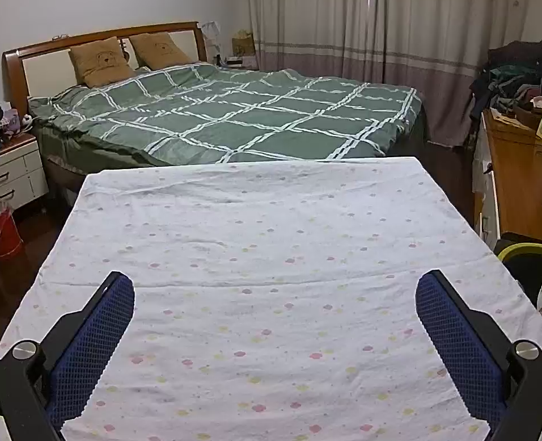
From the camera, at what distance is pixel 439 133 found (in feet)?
9.372

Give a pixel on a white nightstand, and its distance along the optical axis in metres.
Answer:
(1, 176), 1.537 metres

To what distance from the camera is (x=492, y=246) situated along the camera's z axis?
0.845 meters

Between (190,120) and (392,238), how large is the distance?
4.380 feet

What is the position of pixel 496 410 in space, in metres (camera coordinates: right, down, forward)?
(0.051, 0.046, 0.060)

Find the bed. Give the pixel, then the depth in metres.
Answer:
(228, 116), 1.632 metres

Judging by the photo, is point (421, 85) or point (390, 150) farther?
point (421, 85)

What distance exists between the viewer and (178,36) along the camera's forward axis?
276.8 centimetres

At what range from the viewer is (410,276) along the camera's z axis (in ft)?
1.325

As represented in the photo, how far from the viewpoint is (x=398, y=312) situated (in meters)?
0.355

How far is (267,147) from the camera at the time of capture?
1241 millimetres

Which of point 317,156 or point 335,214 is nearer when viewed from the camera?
point 335,214

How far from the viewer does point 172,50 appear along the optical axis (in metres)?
2.571

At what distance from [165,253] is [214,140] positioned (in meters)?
0.972

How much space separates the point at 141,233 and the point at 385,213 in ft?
1.213

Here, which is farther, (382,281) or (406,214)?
(406,214)

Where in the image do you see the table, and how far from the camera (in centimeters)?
(274, 238), 47.6 centimeters

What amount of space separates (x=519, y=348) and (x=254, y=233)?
16.91 inches

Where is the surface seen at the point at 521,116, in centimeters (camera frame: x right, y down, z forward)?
(149.7, -57.1, 161.2)

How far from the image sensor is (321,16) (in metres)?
2.942
